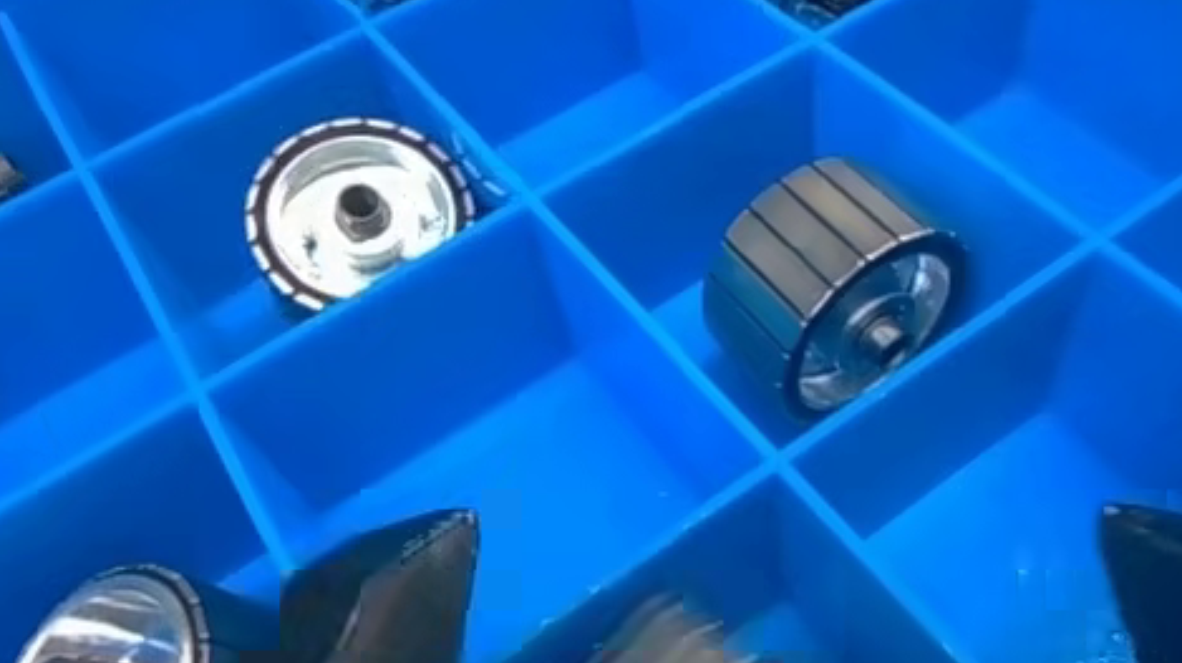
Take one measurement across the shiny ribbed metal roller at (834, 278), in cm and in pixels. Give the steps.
Actual size ~ 3.1 cm
Edge pixels: (750, 372), (906, 201)
Size in pixels = sqrt((906 - 750)**2 + (372 - 201)**2) = 231 px
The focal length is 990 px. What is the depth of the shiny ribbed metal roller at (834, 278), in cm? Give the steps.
Distance = focal length * actual size / size in pixels = 990 * 3.1 / 231 = 13.3 cm
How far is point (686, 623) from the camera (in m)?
0.10
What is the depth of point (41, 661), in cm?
11.4
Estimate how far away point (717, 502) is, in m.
0.11
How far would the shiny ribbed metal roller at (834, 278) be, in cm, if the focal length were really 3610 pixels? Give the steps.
Distance = focal length * actual size / size in pixels = 3610 * 3.1 / 231 = 48.4 cm
